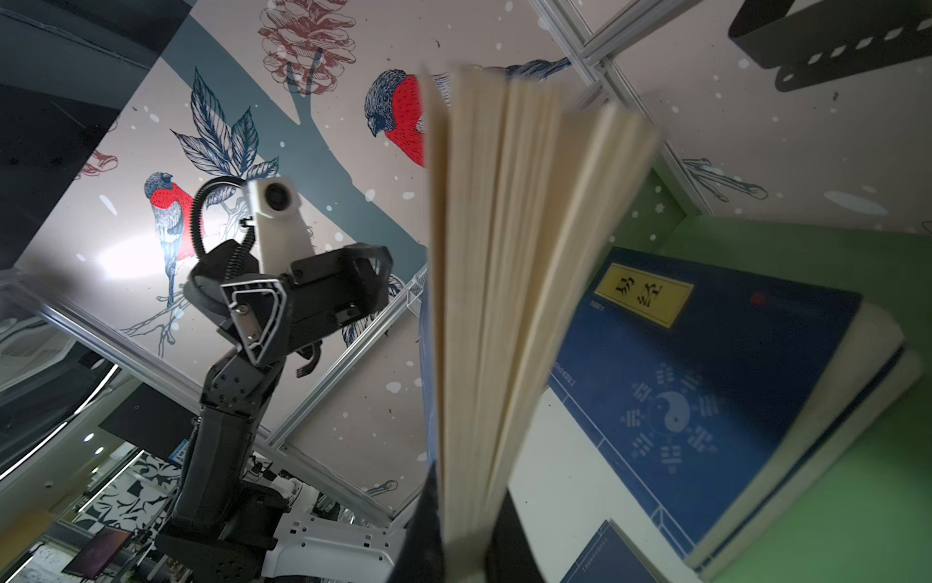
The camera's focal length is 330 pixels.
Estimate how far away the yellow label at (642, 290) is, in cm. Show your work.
True size ≈ 3.0 cm
Opposite edges: (633, 311), (651, 273)
Size in the image = sqrt((651 - 633)^2 + (311 - 273)^2) = 42 px
Distance from the camera = focal length * true size / size in the image = 330 * 3.0 / 42 = 23.6 cm
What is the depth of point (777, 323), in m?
0.16
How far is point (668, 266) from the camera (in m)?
0.23
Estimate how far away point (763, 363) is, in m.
0.15
